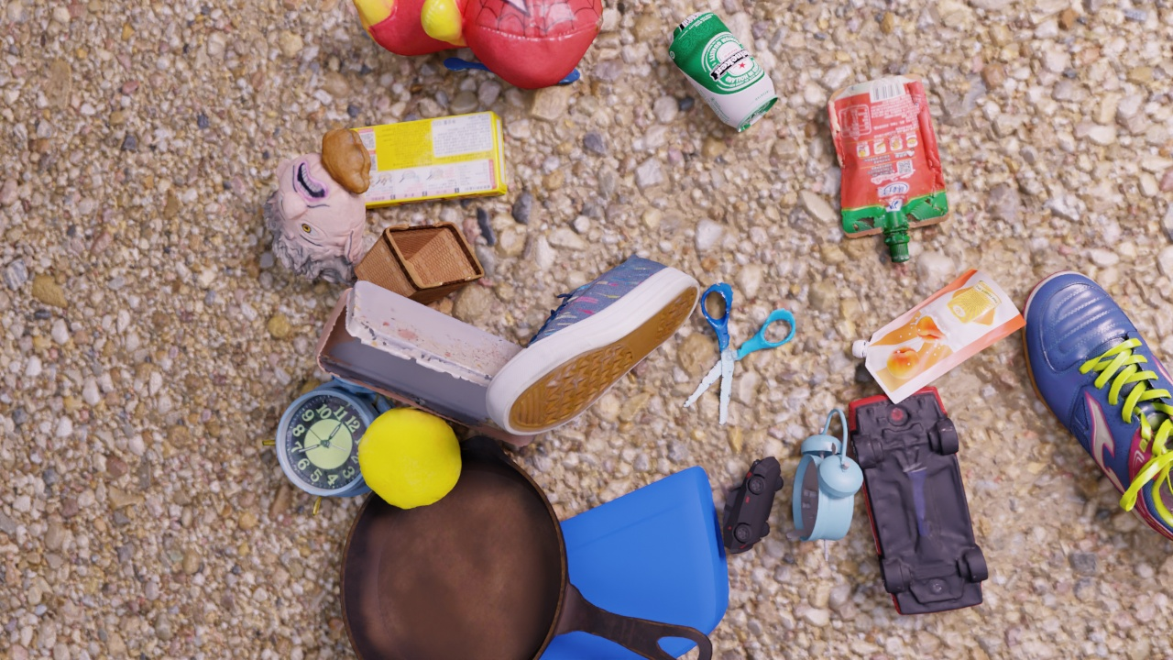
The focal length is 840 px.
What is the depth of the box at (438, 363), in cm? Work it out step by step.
Edges: (317, 350), (534, 436)
True span across the view: about 20.2 cm
Span in the image = sqrt((534 - 317)^2 + (436 - 350)^2) = 233 px
Distance = focal length * true span / span in the image = 840 * 20.2 / 233 = 72.8 cm
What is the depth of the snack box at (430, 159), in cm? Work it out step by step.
Edges: (369, 172), (504, 155)
True span across the view: about 13.0 cm
Span in the image = sqrt((504 - 369)^2 + (172 - 155)^2) = 136 px
Distance = focal length * true span / span in the image = 840 * 13.0 / 136 = 80.3 cm
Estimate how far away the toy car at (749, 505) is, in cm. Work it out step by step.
Edges: (765, 457), (736, 553)
True span across the view: about 8.9 cm
Span in the image = sqrt((765 - 736)^2 + (553 - 457)^2) = 100 px
Distance = focal length * true span / span in the image = 840 * 8.9 / 100 = 74.8 cm
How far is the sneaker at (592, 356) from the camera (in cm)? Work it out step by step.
Edges: (494, 422), (673, 267)
True span across the view: about 19.9 cm
Span in the image = sqrt((673 - 494)^2 + (422 - 267)^2) = 237 px
Distance = focal length * true span / span in the image = 840 * 19.9 / 237 = 70.5 cm
